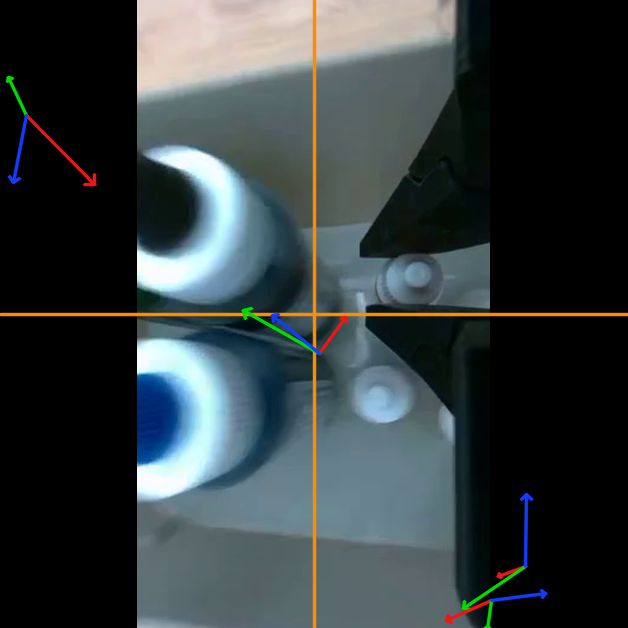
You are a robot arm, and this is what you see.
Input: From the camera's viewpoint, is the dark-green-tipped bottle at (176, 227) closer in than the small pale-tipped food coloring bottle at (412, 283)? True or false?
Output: true
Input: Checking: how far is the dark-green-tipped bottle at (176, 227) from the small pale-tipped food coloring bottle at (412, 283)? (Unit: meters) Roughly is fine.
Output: 0.05
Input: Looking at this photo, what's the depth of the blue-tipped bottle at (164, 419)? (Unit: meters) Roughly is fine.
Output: 0.06
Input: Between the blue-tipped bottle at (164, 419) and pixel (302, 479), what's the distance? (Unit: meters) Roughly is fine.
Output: 0.11
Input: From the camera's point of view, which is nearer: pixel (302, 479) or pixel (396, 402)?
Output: pixel (396, 402)
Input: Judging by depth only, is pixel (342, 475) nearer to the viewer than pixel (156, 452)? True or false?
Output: false
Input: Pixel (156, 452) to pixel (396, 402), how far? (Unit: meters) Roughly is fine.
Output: 0.09
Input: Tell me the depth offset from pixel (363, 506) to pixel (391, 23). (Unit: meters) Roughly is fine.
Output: 0.03
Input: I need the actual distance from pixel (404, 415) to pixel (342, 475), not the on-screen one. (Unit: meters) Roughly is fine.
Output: 0.04
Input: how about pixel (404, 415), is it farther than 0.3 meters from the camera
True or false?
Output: false
